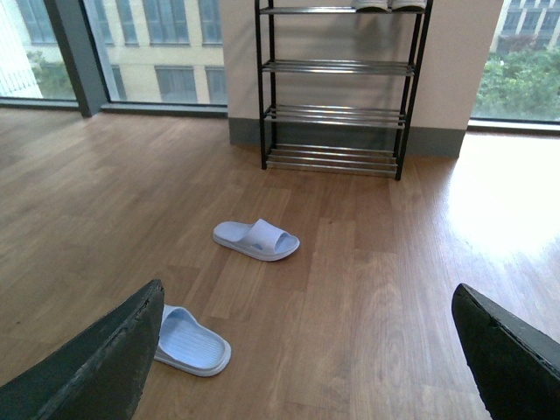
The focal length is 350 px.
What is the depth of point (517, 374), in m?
0.074
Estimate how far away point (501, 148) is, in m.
1.540
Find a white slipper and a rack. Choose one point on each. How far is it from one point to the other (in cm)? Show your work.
White slipper: at (261, 241), depth ≈ 89.2 cm
Rack: at (339, 157), depth ≈ 144.6 cm
Offset across the image ≈ 42.0 cm
Depth offset = 144.6 − 89.2 = 55.4 cm
Total distance = √(offset across the image² + depth offset²) = √(42.0² + 55.4²) = 69.5 cm
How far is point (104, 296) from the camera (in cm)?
80.3
